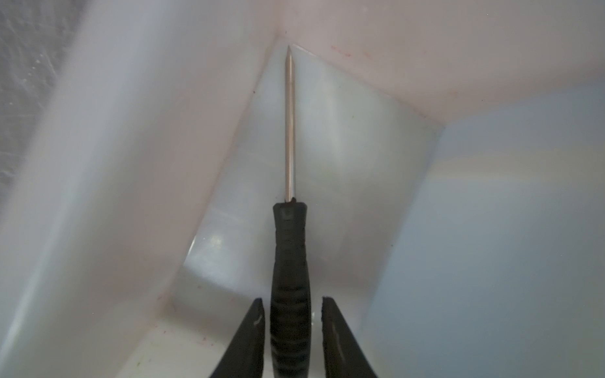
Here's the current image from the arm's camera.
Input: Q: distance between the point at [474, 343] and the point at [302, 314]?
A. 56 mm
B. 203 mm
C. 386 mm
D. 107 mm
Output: A.
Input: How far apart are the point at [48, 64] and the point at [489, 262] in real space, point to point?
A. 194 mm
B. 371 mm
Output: A.
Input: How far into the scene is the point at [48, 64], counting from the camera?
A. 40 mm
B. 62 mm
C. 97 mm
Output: C.
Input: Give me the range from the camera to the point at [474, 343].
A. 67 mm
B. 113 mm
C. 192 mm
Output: A.
